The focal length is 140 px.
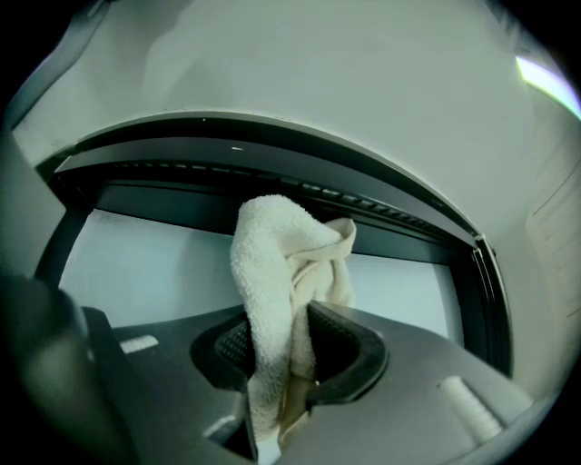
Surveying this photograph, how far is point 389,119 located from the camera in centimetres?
10.9

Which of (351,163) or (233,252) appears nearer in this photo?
(233,252)

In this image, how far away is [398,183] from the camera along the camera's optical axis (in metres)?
0.134

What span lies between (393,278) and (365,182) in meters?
0.160

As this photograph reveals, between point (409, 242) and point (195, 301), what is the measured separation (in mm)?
248

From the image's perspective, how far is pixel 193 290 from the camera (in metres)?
0.105

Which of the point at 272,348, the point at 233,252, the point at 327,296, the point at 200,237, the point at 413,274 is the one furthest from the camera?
the point at 413,274

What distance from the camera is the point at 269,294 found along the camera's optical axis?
0.074 meters

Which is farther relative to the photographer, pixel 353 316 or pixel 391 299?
pixel 391 299

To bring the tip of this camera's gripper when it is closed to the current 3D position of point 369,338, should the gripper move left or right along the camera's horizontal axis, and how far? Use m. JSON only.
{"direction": "right", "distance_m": 0.038}

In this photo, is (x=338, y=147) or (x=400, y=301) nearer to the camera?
(x=338, y=147)

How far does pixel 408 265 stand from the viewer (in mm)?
188

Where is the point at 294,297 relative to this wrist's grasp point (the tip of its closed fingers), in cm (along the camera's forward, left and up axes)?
(-1.4, -0.9, 0.5)

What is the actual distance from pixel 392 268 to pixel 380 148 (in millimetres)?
169

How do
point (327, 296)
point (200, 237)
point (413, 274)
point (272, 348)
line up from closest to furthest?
point (272, 348) → point (327, 296) → point (200, 237) → point (413, 274)

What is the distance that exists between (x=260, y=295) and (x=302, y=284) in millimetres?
38

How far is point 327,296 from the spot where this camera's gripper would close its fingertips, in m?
0.037

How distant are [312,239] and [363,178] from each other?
0.061 metres

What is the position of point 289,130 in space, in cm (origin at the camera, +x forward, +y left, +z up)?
(10.6, 0.2, 8.9)

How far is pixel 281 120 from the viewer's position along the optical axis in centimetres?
11.8

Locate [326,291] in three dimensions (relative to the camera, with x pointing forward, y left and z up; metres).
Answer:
(0.107, -0.029, -0.050)

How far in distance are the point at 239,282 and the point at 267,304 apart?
0.021 m

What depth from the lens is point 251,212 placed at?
0.287 ft

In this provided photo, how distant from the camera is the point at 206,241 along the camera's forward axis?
0.435ft

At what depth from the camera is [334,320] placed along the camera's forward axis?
6.3 cm

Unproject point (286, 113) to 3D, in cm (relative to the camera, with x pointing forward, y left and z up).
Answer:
(11.9, 0.5, 12.3)

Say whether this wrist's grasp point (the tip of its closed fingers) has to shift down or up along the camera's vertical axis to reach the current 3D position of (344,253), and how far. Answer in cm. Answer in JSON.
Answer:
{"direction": "up", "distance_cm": 3.5}
